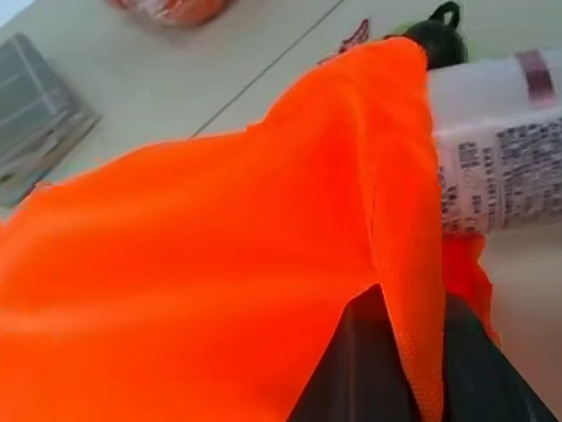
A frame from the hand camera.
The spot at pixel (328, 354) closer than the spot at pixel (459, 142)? yes
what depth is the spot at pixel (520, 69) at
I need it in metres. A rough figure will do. approx. 0.12 m
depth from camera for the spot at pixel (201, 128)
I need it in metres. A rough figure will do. approx. 0.30 m
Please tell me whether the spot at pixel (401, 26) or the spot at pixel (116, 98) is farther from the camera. the spot at pixel (116, 98)
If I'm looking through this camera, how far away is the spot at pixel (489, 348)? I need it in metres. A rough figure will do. approx. 0.07 m
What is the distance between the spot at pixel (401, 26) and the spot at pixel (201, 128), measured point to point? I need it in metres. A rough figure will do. approx. 0.11 m
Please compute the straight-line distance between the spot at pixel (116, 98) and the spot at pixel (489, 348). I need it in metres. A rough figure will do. approx. 0.33 m
